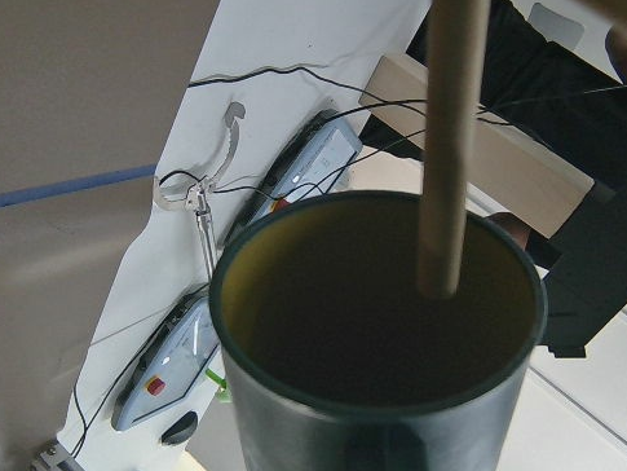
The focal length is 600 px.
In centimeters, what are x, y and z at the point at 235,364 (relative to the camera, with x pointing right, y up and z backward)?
(-1.6, -2.6, -12.3)

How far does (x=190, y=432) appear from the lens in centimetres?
147.3

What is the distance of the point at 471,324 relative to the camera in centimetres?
16.5

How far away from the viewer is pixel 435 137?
0.375 ft

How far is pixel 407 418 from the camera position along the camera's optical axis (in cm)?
11.0

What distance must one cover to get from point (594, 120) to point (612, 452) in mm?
1624

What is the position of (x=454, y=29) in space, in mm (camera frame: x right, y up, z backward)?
(22, 33, -96)

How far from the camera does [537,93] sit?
128.3 cm

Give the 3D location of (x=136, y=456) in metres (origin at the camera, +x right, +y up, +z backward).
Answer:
(-0.392, -0.489, -1.340)

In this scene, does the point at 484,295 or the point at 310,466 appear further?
the point at 484,295

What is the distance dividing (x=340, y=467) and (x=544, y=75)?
4.350 feet

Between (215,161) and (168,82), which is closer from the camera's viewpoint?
(168,82)

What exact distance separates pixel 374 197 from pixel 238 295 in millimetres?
46

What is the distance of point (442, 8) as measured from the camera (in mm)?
94

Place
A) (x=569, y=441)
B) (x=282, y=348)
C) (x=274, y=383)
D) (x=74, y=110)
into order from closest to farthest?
(x=274, y=383), (x=282, y=348), (x=74, y=110), (x=569, y=441)

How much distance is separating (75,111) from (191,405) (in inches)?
46.44

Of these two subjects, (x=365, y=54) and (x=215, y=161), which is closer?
(x=215, y=161)

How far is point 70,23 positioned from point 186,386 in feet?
3.13

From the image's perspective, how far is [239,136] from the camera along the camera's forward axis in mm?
794

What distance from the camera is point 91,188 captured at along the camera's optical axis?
0.44 meters

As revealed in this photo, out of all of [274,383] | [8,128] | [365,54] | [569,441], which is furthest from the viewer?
[569,441]

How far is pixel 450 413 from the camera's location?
11.2 centimetres

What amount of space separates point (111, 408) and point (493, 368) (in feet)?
3.28
